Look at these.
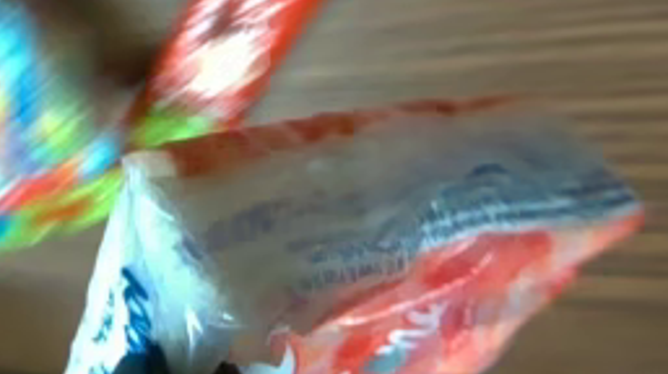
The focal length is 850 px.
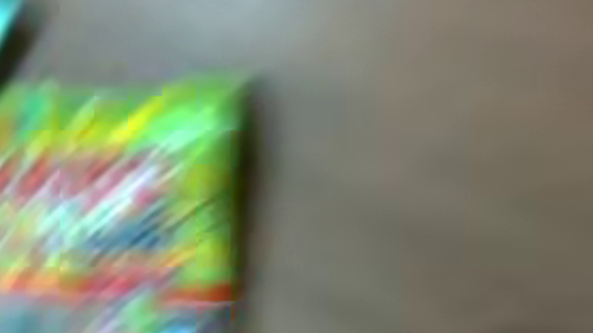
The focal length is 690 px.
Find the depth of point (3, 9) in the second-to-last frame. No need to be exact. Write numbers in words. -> twenty-one centimetres
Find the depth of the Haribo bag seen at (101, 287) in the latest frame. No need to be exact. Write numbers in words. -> twenty-five centimetres
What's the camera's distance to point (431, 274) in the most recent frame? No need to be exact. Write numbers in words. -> twenty-four centimetres
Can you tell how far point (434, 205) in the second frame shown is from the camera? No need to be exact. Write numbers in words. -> twenty-three centimetres
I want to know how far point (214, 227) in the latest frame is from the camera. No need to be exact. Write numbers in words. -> twenty-four centimetres
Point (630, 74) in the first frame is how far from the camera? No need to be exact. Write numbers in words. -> twenty-three centimetres
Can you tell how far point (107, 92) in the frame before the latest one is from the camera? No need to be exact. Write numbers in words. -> twenty-three centimetres
